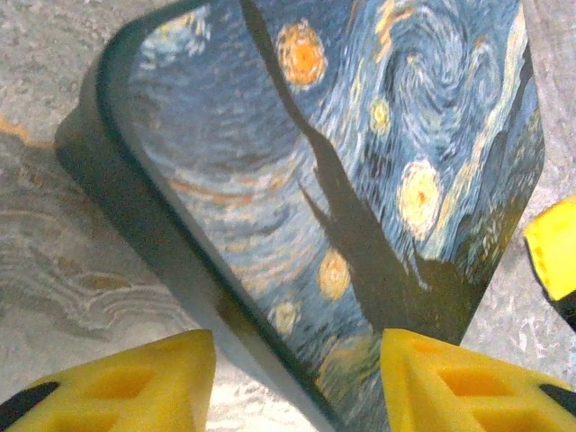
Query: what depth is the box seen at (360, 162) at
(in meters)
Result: 0.08m
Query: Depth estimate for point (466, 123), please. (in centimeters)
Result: 12cm
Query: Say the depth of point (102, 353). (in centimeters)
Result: 12cm
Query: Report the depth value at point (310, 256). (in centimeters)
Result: 8cm
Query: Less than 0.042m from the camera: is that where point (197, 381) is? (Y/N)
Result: N
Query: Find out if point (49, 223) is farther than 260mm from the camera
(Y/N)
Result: N
